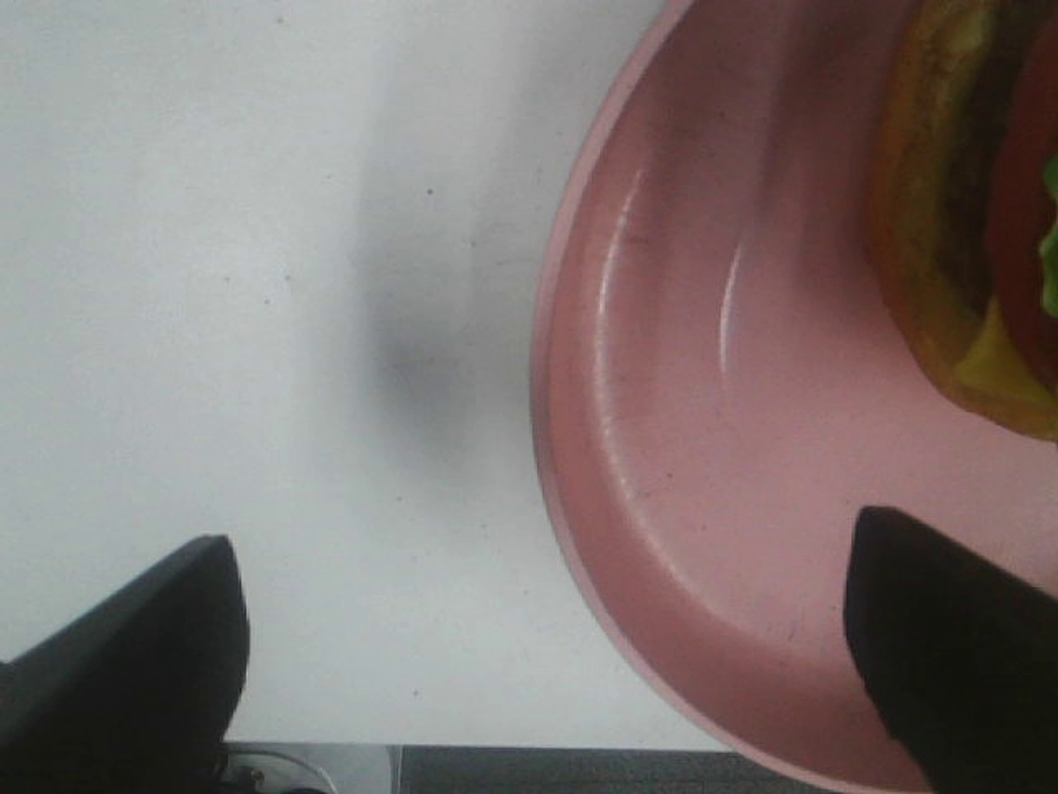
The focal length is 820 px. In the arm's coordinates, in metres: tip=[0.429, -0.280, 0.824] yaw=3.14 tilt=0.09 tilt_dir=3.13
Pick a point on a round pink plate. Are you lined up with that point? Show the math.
Round pink plate: pixel (733, 396)
Going straight down, the gripper lands at: (498, 407)
Gap right in the picture ≈ 0.053 m
Gap up in the picture ≈ 0.001 m
Picture right, in the arm's axes = (cos(yaw), sin(yaw)) = (cos(3.14), sin(3.14)) = (-1.000, 0.002)
Picture up, in the arm's axes = (-sin(yaw), cos(yaw)) = (-0.002, -1.000)
Move = gap right × picture right + gap up × picture up = 0.053 × (-1.000, 0.002) + 0.001 × (-0.002, -1.000) = (-0.053, -0.001) m
Target = tip + move = (0.429, -0.280) + (-0.053, -0.001) = (0.376, -0.281) m
Length of the move = √((-0.053)² + (-0.001)²) = 0.053 m
Lined up (within 0.02 m)? 0.053 ≥ 0.02, so no
